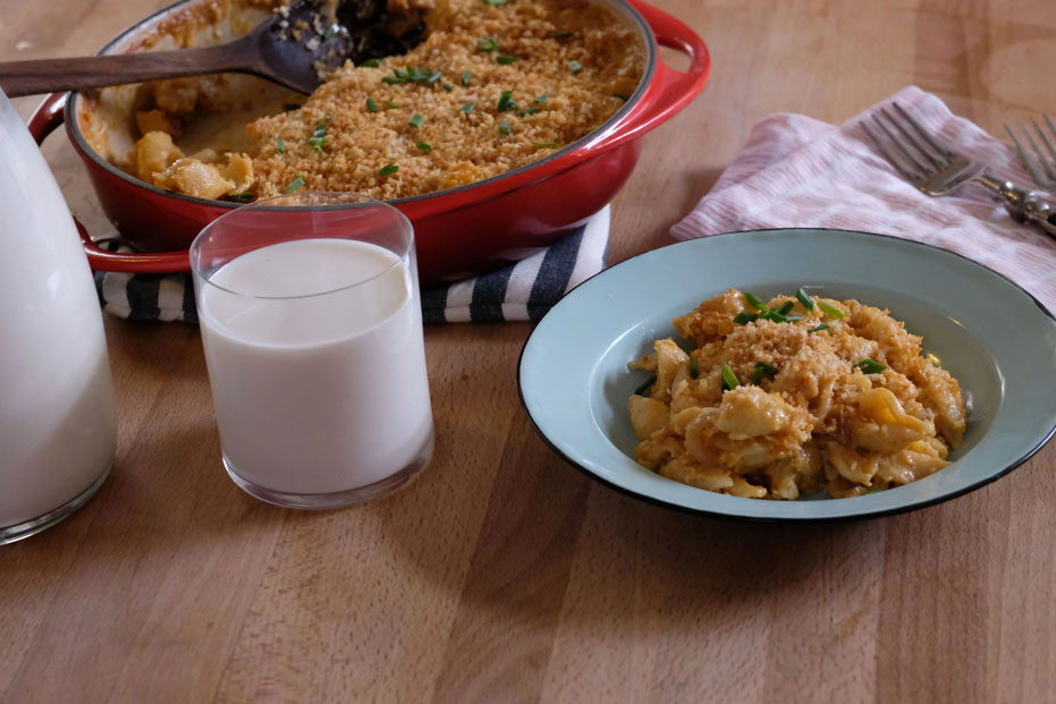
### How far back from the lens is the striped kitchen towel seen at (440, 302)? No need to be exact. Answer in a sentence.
It's 689 millimetres away.

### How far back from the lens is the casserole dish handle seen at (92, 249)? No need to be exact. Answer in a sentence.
It's 657 millimetres away.

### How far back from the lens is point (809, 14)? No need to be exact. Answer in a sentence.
It's 958 millimetres away.

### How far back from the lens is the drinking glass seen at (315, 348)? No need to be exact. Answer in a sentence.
It's 551 millimetres away.

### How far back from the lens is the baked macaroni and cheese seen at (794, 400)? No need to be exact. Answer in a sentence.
It's 568 millimetres away.

